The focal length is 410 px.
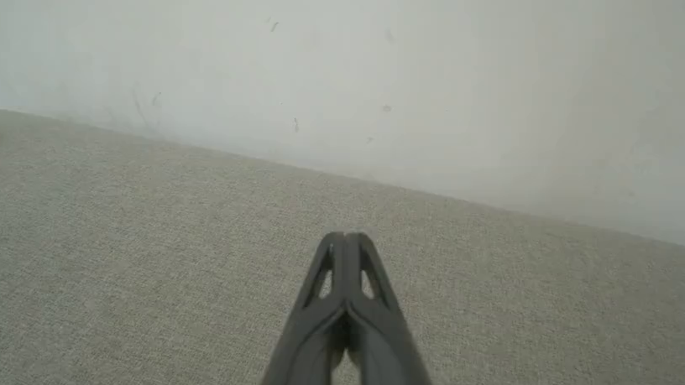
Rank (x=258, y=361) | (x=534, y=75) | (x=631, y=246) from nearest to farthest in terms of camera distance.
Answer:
(x=258, y=361), (x=631, y=246), (x=534, y=75)

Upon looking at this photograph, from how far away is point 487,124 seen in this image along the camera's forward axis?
19.96 inches

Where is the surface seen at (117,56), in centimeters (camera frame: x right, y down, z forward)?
(-33.3, -20.1, 61.2)

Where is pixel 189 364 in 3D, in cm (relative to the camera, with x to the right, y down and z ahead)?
(-9.0, 10.0, 24.3)

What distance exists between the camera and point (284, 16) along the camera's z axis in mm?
508

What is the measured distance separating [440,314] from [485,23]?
32.3cm

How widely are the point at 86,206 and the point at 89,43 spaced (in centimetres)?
37.7

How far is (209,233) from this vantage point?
0.34m

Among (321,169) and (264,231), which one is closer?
(264,231)

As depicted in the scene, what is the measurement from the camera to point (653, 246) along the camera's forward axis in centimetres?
39.4

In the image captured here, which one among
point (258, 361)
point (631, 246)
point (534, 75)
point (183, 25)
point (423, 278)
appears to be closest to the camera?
point (258, 361)

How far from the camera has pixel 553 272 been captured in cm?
34.3

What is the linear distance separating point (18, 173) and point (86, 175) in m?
0.07

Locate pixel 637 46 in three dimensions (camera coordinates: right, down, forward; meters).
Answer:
(0.303, -0.150, 0.417)

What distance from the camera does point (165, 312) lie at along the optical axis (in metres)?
0.27

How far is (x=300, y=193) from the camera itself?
16.34 inches

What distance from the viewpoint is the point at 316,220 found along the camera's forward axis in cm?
37.5

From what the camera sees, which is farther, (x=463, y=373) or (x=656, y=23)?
(x=656, y=23)

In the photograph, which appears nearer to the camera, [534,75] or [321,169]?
[534,75]

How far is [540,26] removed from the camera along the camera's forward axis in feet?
1.42

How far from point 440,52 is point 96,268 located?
40.3 cm

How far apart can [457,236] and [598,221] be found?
0.28 meters

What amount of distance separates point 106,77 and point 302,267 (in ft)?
1.71
